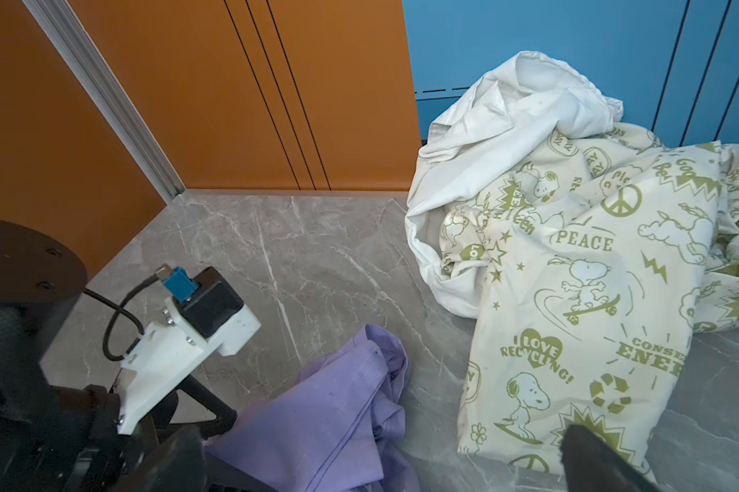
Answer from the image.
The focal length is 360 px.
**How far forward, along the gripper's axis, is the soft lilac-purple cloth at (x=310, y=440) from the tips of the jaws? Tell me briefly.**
About 13.8 cm, forward only.

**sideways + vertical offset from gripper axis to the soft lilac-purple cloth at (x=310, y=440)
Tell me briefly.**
The gripper should go 5.9 cm left and 19.2 cm down.

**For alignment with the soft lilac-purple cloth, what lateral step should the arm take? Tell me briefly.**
About 5.9 cm left.

